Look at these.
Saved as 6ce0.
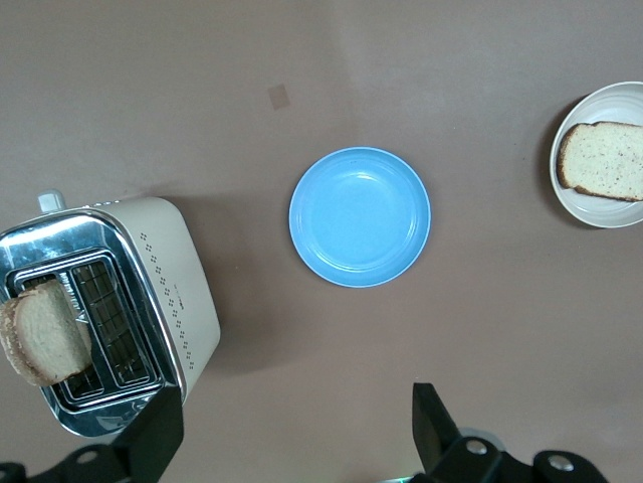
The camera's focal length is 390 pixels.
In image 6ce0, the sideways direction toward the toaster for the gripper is left.
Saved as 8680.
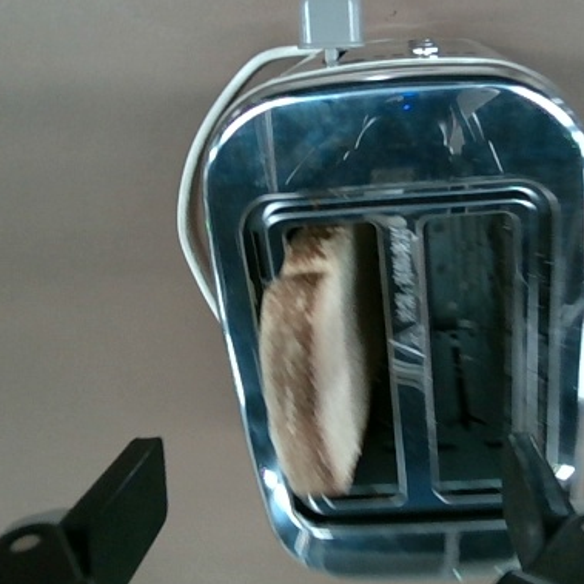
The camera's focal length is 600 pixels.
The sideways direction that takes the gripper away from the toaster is left.
